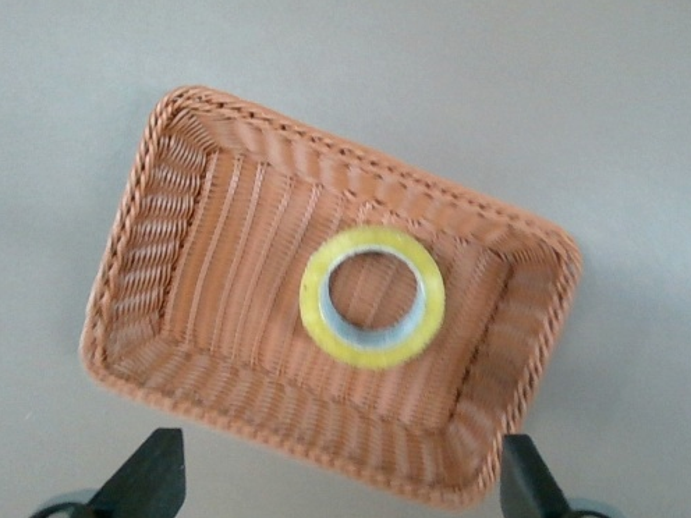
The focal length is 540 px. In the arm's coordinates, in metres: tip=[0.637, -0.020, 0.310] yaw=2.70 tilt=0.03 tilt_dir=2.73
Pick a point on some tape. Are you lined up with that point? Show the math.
Tape: at (360, 347)
Where the gripper would land: (357, 300)
Error right in the image ~ 0.002 m
Error up in the image ~ -0.029 m
Image right, in the arm's axes = (cos(yaw), sin(yaw)) = (cos(2.70), sin(2.70)) = (-0.904, 0.427)
Image up, in the arm's axes = (-sin(yaw), cos(yaw)) = (-0.427, -0.904)
Move = error right * image right + error up * image up = 0.002 * (-0.904, 0.427) + (-0.029) * (-0.427, -0.904) = (0.011, 0.027) m
New position = tip + move = (0.637, -0.020) + (0.011, 0.027) = (0.648, 0.007) m
Distance to move = sqrt(0.011**2 + 0.027**2) = 0.029 m
Lined up (within 0.02 m)? 0.029 >= 0.02, so no
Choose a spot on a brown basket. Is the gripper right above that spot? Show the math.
Brown basket: at (238, 190)
Where the gripper would land: (357, 300)
Error right in the image ~ -0.098 m
Error up in the image ~ 0.097 m
Image right, in the arm's axes = (cos(yaw), sin(yaw)) = (cos(2.70), sin(2.70)) = (-0.904, 0.427)
Image up, in the arm's axes = (-sin(yaw), cos(yaw)) = (-0.427, -0.904)
Move = error right * image right + error up * image up = -0.098 * (-0.904, 0.427) + 0.097 * (-0.427, -0.904) = (0.047, -0.130) m
New position = tip + move = (0.637, -0.020) + (0.047, -0.130) = (0.684, -0.150) m
Distance to move = sqrt(0.047**2 + (-0.130)**2) = 0.138 m
Lined up (within 0.02 m)? 0.138 >= 0.02, so no
